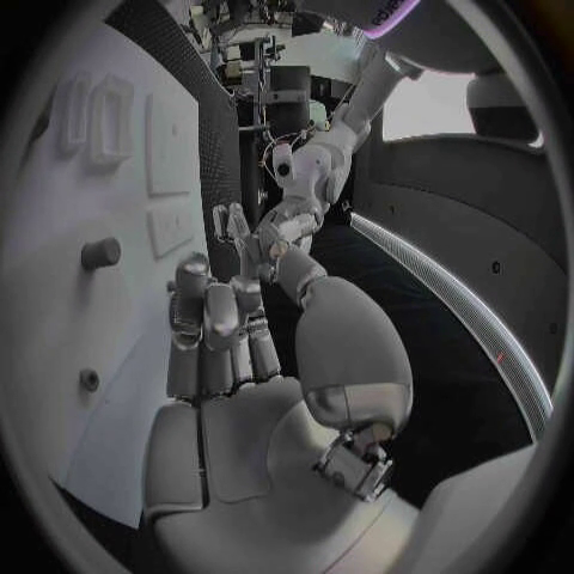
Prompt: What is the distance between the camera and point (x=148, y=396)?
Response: About 5.5 inches

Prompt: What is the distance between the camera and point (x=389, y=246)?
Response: About 72.8 inches

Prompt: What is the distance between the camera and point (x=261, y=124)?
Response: About 37.7 inches

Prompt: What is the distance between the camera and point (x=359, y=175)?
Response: About 90.1 inches

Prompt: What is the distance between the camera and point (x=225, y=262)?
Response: About 19.7 inches

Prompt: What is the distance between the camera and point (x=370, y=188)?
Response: About 82.0 inches

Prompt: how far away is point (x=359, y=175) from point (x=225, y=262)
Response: About 107.7 inches

